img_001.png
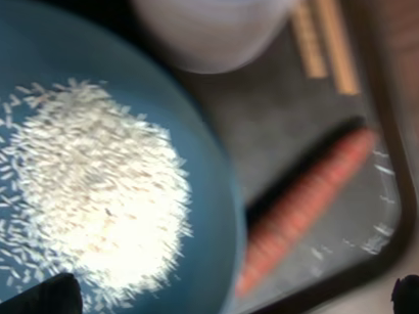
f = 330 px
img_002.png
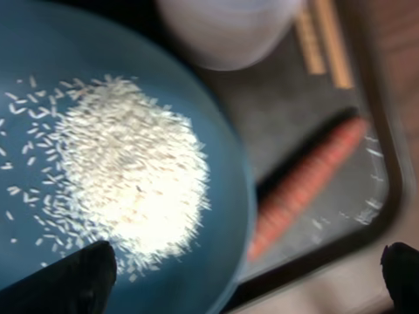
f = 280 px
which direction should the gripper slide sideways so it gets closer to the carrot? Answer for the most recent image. Right.
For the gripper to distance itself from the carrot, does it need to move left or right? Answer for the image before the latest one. Left.
